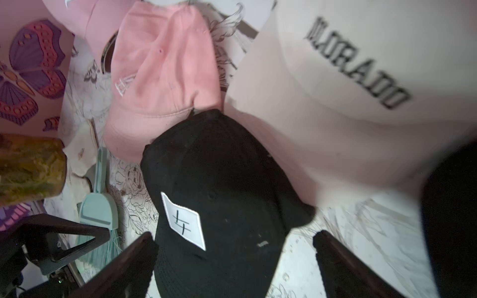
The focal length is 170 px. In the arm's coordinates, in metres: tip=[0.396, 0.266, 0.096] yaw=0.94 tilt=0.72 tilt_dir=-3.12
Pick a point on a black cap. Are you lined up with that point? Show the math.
Black cap: pixel (207, 164)
Spot straight below the gripper: (257, 222)
Gap right in the image ≈ -0.039 m
Gap up in the image ≈ 0.041 m
Image right, in the arm's axes = (cos(yaw), sin(yaw)) = (cos(0.94), sin(0.94)) = (0.590, 0.808)
Image up, in the arm's axes = (-sin(yaw), cos(yaw)) = (-0.808, 0.590)
Move = gap right * image right + gap up * image up = -0.039 * (0.590, 0.808) + 0.041 * (-0.808, 0.590) = (-0.056, -0.007) m
Target = tip + move = (0.396, 0.266) + (-0.056, -0.007) = (0.340, 0.259) m
Length of the move = sqrt((-0.056)^2 + (-0.007)^2) = 0.056 m
Lined up (within 0.02 m)? 0.056 >= 0.02, so no
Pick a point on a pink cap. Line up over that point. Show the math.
Pink cap: pixel (164, 73)
Spot straight below the gripper: (257, 222)
Gap right in the image ≈ -0.113 m
Gap up in the image ≈ 0.136 m
Image right, in the arm's axes = (cos(yaw), sin(yaw)) = (cos(0.94), sin(0.94)) = (0.590, 0.808)
Image up, in the arm's axes = (-sin(yaw), cos(yaw)) = (-0.808, 0.590)
Move = gap right * image right + gap up * image up = -0.113 * (0.590, 0.808) + 0.136 * (-0.808, 0.590) = (-0.177, -0.011) m
Target = tip + move = (0.396, 0.266) + (-0.177, -0.011) = (0.219, 0.255) m
Length of the move = sqrt((-0.177)^2 + (-0.011)^2) = 0.177 m
Lined up already (within 0.02 m)? 0.177 >= 0.02, so no
